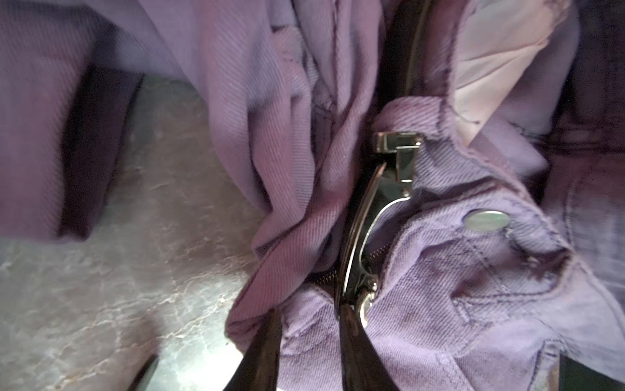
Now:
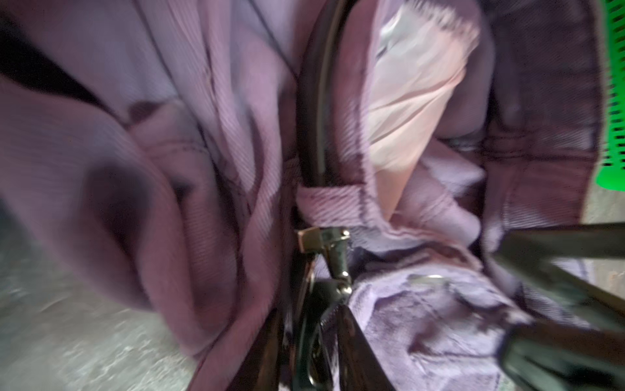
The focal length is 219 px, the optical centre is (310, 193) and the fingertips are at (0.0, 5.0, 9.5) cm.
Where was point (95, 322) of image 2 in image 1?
[187, 209]
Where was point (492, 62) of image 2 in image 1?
[575, 47]
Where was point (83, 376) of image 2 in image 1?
[171, 251]
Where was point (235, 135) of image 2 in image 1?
[345, 51]
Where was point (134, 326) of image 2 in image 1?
[214, 222]
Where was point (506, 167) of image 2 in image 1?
[575, 159]
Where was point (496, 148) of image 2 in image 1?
[565, 140]
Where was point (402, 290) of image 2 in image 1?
[453, 238]
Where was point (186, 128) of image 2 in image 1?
[298, 51]
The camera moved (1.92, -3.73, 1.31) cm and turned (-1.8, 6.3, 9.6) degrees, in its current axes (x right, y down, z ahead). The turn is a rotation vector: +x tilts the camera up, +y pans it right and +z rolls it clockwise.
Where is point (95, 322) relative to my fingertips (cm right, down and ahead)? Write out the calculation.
Match in image 1: (187, 209)
Lens distortion: small
With the camera's turn undone = (187, 209) rotated by (1.8, -6.3, -9.6) degrees = (158, 227)
Disparity in y = 227 - 322 = -95 px
Pixels from centre = 227 - 193 = 34 px
Depth = (focal length * move down - pixels from centre * move ahead) / disparity = (219 * (-3.73) - 34 * 1.31) / (-95) = (-816.87 - 44.54) / (-95) = -861.41 / (-95) = 9.1 cm
Right of the camera ~ -9.0 cm
Down from the camera ~ 5.0 cm
From the fingertips = (right, down, depth) - fingertips = (-9.0, 5.0, 9.1) - (0.0, 5.0, 9.5) = (-9.0, 0.0, -0.4) cm
Between the fingers? no
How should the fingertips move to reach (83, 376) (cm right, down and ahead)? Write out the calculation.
Match in image 1: (171, 251)
Lens distortion: small
With the camera's turn undone = (171, 251) rotated by (1.8, -6.3, -9.6) degrees = (149, 274)
Disparity in y = 274 - 376 = -102 px
Pixels from centre = 274 - 193 = 81 px
Depth = (focal length * move down - pixels from centre * move ahead) / disparity = (219 * (-3.73) - 81 * 1.31) / (-102) = (-816.87 - 106.11) / (-102) = -922.98 / (-102) = 9.0 cm
Right of the camera ~ -9.4 cm
Down from the camera ~ 7.1 cm
From the fingertips = (right, down, depth) - fingertips = (-9.4, 7.1, 9.0) - (0.0, 5.0, 9.5) = (-9.4, 2.1, -0.5) cm
Between the fingers? no
